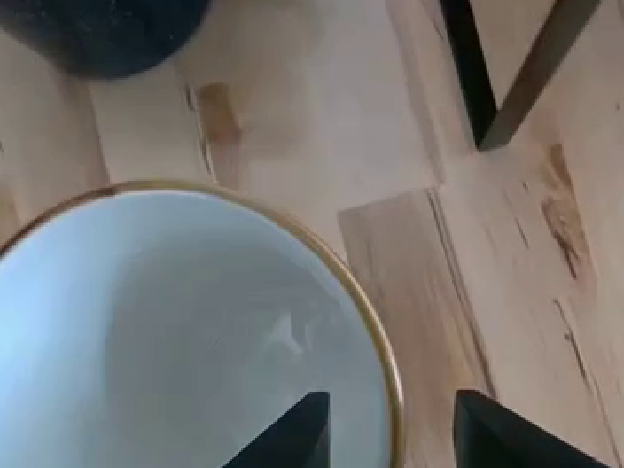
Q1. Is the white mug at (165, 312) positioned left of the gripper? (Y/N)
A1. Y

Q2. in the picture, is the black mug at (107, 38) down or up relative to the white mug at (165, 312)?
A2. up

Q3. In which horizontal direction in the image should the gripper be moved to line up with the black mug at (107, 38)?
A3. left

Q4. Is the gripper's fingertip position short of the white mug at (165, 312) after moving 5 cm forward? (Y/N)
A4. N

